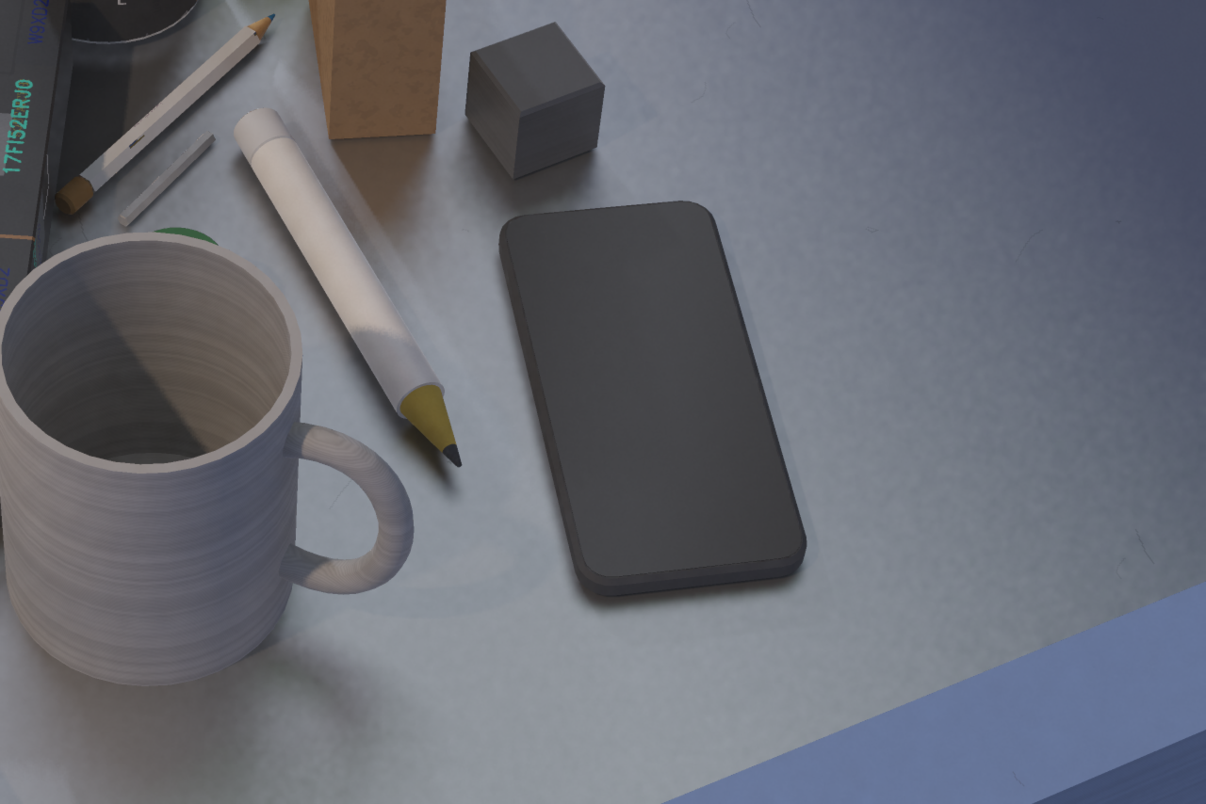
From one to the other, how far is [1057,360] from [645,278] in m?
0.132

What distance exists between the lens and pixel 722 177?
3.694ft

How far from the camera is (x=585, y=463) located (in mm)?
1038

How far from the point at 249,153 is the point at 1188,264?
304 mm

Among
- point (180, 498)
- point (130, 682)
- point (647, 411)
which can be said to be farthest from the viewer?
point (647, 411)

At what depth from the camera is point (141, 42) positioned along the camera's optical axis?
113.9cm

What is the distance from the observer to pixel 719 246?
1.097 metres

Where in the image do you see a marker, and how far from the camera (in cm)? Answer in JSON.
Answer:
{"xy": [347, 277], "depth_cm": 106.5}

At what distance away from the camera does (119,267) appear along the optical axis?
3.157ft

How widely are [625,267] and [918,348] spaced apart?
9.5cm

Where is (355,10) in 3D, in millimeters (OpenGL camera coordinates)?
(-77, 121, -1074)

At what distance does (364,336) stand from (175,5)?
15.0 centimetres

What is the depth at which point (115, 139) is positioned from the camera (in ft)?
3.647

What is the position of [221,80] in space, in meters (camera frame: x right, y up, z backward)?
(-0.124, 0.105, -1.132)

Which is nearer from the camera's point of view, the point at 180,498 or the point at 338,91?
the point at 180,498

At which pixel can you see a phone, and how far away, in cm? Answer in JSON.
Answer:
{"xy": [649, 399], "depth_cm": 105.6}

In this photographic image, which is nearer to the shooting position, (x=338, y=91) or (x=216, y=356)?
(x=216, y=356)

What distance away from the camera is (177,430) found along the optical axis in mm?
1022

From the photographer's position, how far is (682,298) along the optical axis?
1082 millimetres
